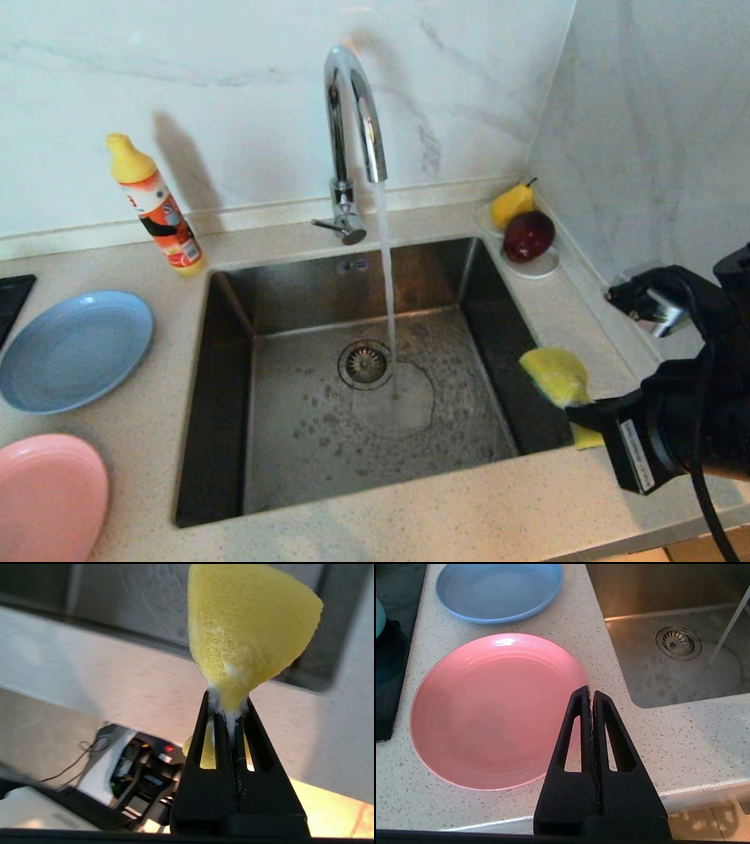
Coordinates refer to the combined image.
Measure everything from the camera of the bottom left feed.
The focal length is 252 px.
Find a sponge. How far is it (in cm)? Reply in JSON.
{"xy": [251, 630], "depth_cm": 9.3}
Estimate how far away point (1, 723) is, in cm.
143.6
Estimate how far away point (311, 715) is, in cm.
27.6
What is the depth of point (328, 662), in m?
0.304
